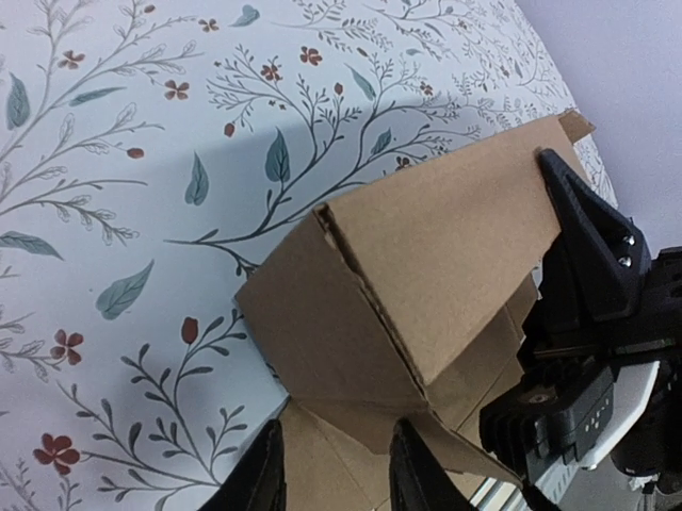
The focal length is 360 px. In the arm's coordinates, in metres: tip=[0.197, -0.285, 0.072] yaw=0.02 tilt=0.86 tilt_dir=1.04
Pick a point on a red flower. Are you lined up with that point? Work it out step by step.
Red flower: at (55, 451)
Where the gripper would land if it went straight down: (256, 402)
Gap right in the image ~ -0.090 m
Gap up in the image ~ -0.027 m
Image right, in the arm's axes = (cos(yaw), sin(yaw)) = (cos(0.02), sin(0.02)) = (1.000, 0.020)
Image up, in the arm's axes = (-sin(yaw), cos(yaw)) = (-0.020, 1.000)
Move = gap right * image right + gap up * image up = -0.090 * (1.000, 0.020) + (-0.027) * (-0.020, 1.000) = (-0.089, -0.029) m
New position = tip + move = (0.197, -0.285) + (-0.089, -0.029) = (0.108, -0.314) m
Distance to move = sqrt((-0.089)**2 + (-0.029)**2) = 0.094 m
Lined up (within 0.02 m)? 0.094 >= 0.02, so no
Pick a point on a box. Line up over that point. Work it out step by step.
Box: at (387, 309)
Where the gripper would land if it went straight down: (256, 402)
Gap right in the image ~ -0.002 m
Gap up in the image ~ 0.034 m
Image right, in the arm's axes = (cos(yaw), sin(yaw)) = (cos(0.02), sin(0.02)) = (1.000, 0.020)
Image up, in the arm's axes = (-sin(yaw), cos(yaw)) = (-0.020, 1.000)
Move = gap right * image right + gap up * image up = -0.002 * (1.000, 0.020) + 0.034 * (-0.020, 1.000) = (-0.003, 0.034) m
New position = tip + move = (0.197, -0.285) + (-0.003, 0.034) = (0.194, -0.251) m
Distance to move = sqrt((-0.003)**2 + 0.034**2) = 0.034 m
Already lined up (within 0.02 m)? 0.034 >= 0.02, so no
